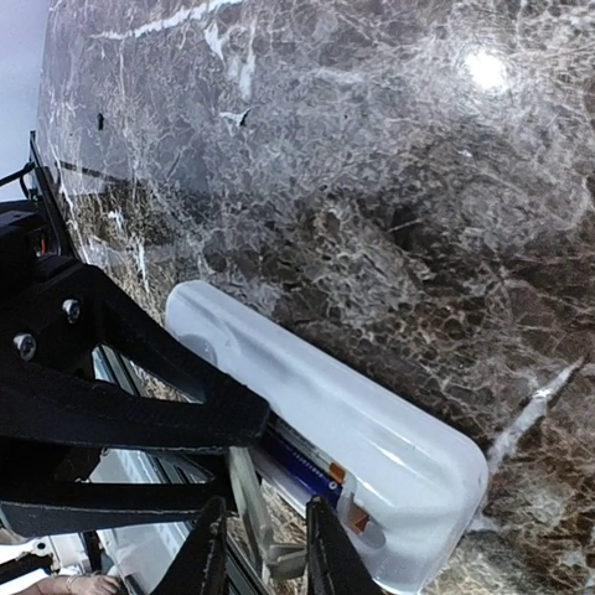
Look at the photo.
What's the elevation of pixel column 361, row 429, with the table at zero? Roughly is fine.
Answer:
Its height is 17 millimetres.
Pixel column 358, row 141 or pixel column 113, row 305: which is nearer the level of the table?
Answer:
Pixel column 358, row 141 is lower.
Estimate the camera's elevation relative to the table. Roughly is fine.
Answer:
It's 83 millimetres up.
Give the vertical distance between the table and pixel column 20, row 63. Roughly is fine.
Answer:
Its height is 25 millimetres.
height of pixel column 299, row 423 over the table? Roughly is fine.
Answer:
Its height is 20 millimetres.
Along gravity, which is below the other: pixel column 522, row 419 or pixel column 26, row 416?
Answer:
It's pixel column 522, row 419.
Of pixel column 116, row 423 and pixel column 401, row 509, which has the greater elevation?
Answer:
It's pixel column 116, row 423.
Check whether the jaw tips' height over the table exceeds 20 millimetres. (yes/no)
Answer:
yes
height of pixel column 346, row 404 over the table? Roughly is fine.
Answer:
It's 16 millimetres up.
